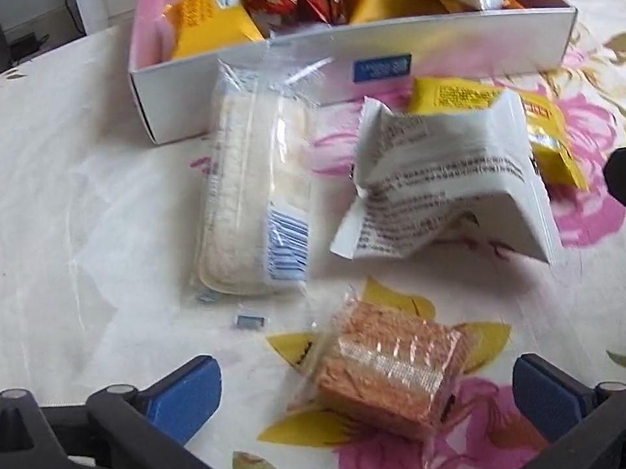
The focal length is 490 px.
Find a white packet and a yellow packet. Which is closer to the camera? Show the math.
White packet: at (422, 173), depth ≈ 17.5 cm
Yellow packet: at (433, 94), depth ≈ 22.7 cm
Depths: 17.5 < 22.7
Closer to the camera: white packet
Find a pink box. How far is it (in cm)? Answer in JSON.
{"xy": [495, 44], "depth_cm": 25.2}
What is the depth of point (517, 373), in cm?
14.2
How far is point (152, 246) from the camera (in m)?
0.197
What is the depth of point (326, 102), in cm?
24.9
